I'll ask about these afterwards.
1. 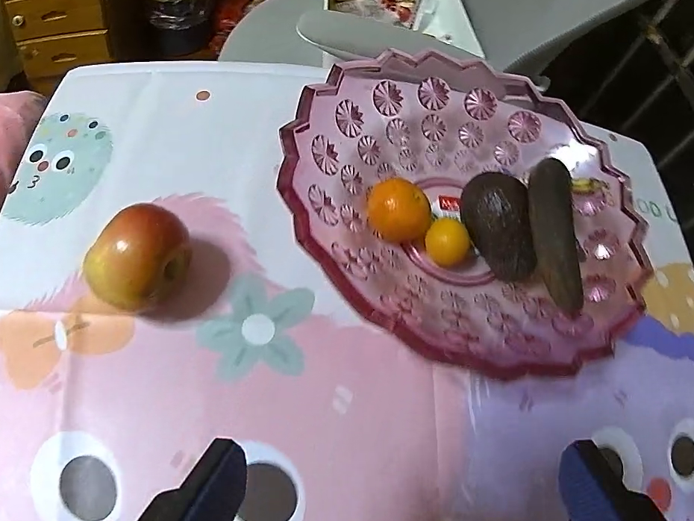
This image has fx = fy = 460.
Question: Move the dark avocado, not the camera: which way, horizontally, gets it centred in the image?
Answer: left

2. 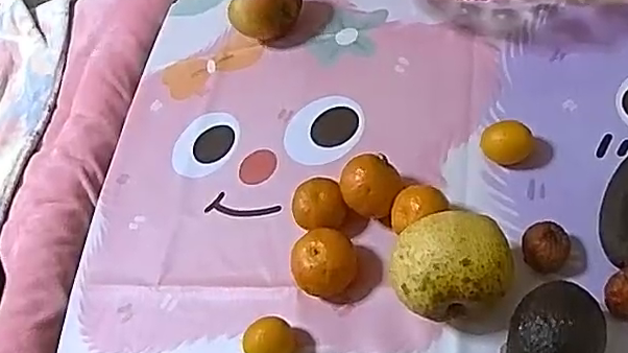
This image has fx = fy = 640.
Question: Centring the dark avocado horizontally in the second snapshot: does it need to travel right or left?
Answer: left

